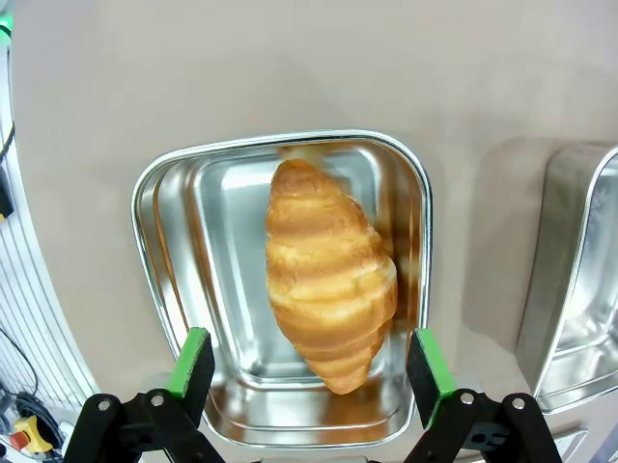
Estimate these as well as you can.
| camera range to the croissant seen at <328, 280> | 0.162m. |
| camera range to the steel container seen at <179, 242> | 0.177m. |
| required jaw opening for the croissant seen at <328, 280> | 0.067m. |
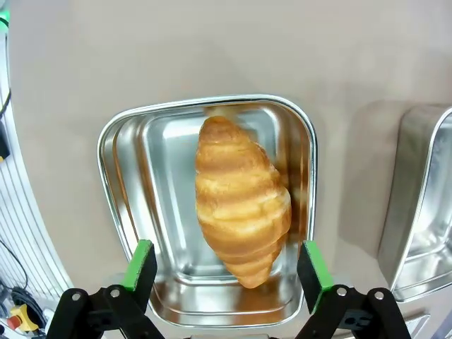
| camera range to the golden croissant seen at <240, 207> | 0.162m. |
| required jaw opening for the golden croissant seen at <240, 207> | 0.067m. |
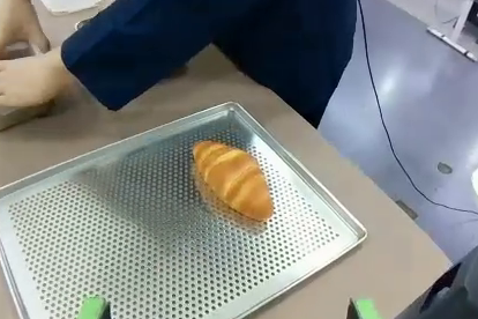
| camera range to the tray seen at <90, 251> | 0.472m. |
